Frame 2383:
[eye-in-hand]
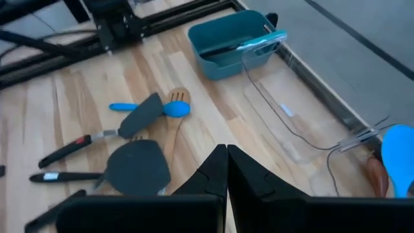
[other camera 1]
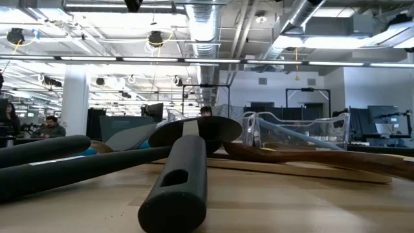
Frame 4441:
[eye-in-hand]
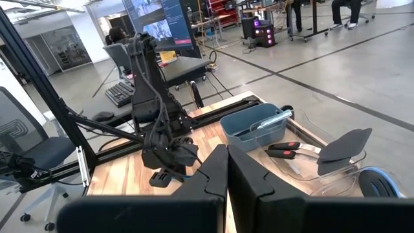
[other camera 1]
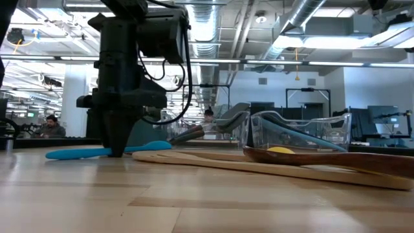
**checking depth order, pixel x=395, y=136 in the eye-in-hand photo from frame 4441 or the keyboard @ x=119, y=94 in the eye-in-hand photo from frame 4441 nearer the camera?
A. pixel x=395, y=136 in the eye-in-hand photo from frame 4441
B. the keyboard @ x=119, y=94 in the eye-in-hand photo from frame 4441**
B

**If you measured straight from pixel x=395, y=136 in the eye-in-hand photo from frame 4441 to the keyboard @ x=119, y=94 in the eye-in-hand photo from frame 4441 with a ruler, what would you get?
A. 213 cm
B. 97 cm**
A

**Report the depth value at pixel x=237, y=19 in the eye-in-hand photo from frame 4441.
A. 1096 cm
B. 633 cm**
B

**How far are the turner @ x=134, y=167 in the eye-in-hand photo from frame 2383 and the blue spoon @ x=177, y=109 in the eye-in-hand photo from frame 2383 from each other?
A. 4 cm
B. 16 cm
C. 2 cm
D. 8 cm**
B

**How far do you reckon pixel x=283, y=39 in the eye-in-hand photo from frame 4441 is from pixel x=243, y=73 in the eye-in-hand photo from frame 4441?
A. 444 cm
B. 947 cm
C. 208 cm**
C

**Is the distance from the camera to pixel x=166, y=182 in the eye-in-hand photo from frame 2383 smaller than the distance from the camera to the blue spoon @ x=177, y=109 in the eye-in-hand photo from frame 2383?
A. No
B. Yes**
B

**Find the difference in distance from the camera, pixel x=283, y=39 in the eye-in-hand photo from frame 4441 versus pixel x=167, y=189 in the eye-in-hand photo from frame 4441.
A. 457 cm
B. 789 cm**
A

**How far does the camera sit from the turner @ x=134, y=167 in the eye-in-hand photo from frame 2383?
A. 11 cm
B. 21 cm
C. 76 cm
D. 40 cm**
D

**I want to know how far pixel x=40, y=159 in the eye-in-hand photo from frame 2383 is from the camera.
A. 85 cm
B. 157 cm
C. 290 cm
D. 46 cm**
D

